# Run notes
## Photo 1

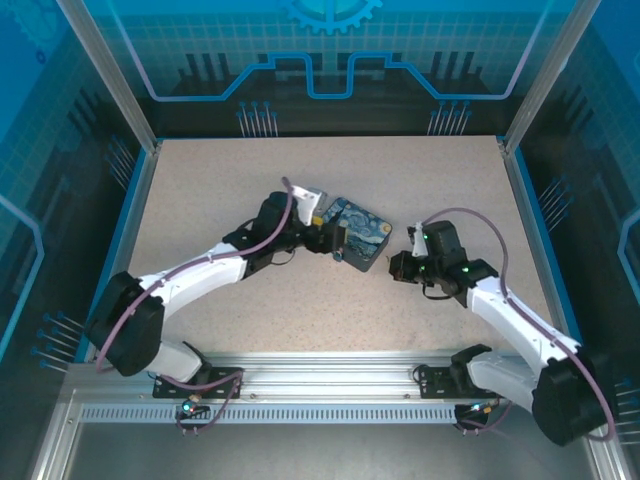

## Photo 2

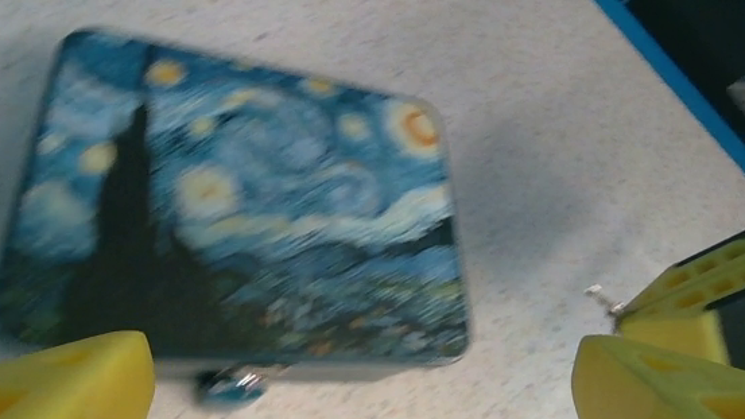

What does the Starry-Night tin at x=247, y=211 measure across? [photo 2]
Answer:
approximately 6.8 in
